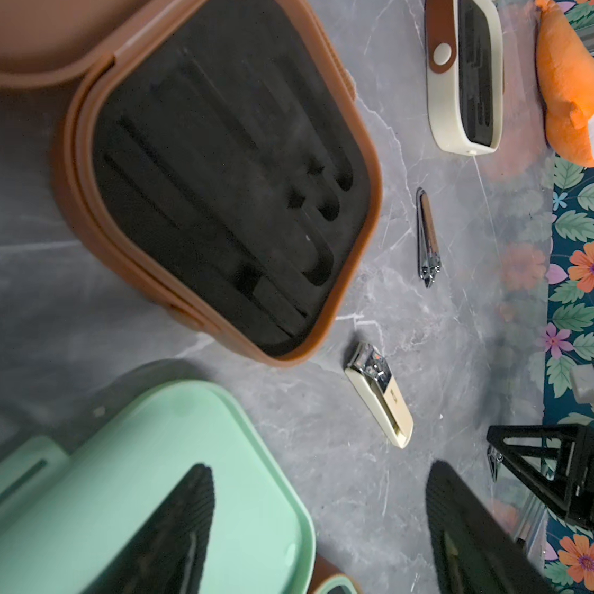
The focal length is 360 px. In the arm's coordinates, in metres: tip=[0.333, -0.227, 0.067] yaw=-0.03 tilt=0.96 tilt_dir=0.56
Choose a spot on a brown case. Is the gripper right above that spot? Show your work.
Brown case: at (21, 23)
Going straight down, the gripper lands at: (219, 428)
Gap right in the image ≈ -0.058 m
Gap up in the image ≈ 0.100 m
Image right, in the arm's axes = (cos(yaw), sin(yaw)) = (cos(-0.03), sin(-0.03)) = (1.000, -0.030)
Image up, in the arm's axes = (-sin(yaw), cos(yaw)) = (0.030, 1.000)
Move = gap right × image right + gap up × image up = -0.058 × (1.000, -0.030) + 0.100 × (0.030, 1.000) = (-0.055, 0.102) m
New position = tip + move = (0.333, -0.227) + (-0.055, 0.102) = (0.278, -0.125) m
Length of the move = √((-0.055)² + 0.102²) = 0.116 m
Lined up (within 0.02 m)? 0.116 ≥ 0.02, so no
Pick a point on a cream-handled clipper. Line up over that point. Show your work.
Cream-handled clipper: at (367, 370)
Going straight down, the gripper lands at: (219, 428)
Gap right in the image ≈ 0.081 m
Gap up in the image ≈ 0.006 m
Image right, in the arm's axes = (cos(yaw), sin(yaw)) = (cos(-0.03), sin(-0.03)) = (1.000, -0.030)
Image up, in the arm's axes = (-sin(yaw), cos(yaw)) = (0.030, 1.000)
Move = gap right × image right + gap up × image up = 0.081 × (1.000, -0.030) + 0.006 × (0.030, 1.000) = (0.081, 0.004) m
New position = tip + move = (0.333, -0.227) + (0.081, 0.004) = (0.414, -0.223) m
Length of the move = √(0.081² + 0.004²) = 0.081 m
Lined up before moving (within 0.02 m)? 0.081 ≥ 0.02, so no
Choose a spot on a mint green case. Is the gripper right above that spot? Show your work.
Mint green case: at (49, 515)
Going straight down, the gripper lands at: (219, 428)
Gap right in the image ≈ -0.049 m
Gap up in the image ≈ -0.007 m
Image right, in the arm's axes = (cos(yaw), sin(yaw)) = (cos(-0.03), sin(-0.03)) = (1.000, -0.030)
Image up, in the arm's axes = (-sin(yaw), cos(yaw)) = (0.030, 1.000)
Move = gap right × image right + gap up × image up = -0.049 × (1.000, -0.030) + (-0.007) × (0.030, 1.000) = (-0.049, -0.006) m
New position = tip + move = (0.333, -0.227) + (-0.049, -0.006) = (0.284, -0.233) m
Length of the move = √((-0.049)² + (-0.006)²) = 0.049 m
Lined up (within 0.02 m)? 0.049 ≥ 0.02, so no
